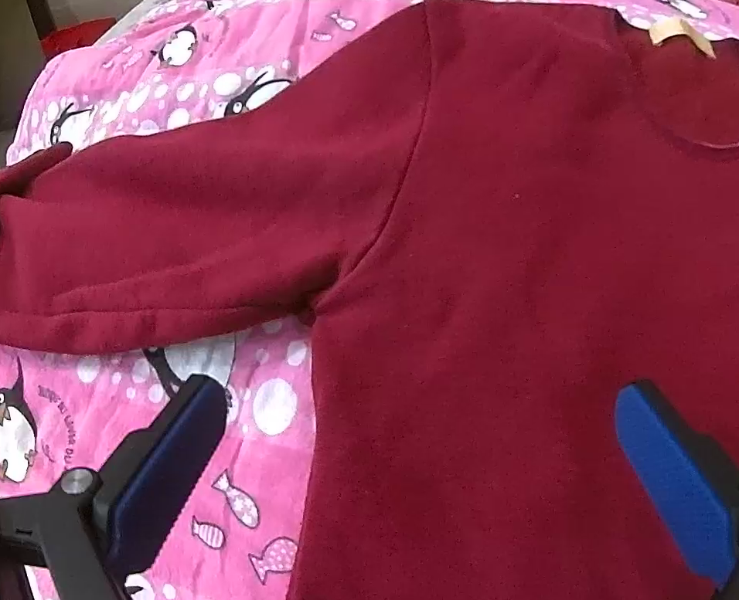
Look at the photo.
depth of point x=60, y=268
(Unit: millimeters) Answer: 193 mm from the camera.
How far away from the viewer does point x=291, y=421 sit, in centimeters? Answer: About 17.8 cm.
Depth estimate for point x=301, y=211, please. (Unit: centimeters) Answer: Estimated at 20.3 cm.
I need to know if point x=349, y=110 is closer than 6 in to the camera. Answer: No.
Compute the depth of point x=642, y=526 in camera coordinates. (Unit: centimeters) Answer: The camera is 12.9 cm from point x=642, y=526.
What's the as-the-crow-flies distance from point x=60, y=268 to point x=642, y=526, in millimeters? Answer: Close to 264 mm.
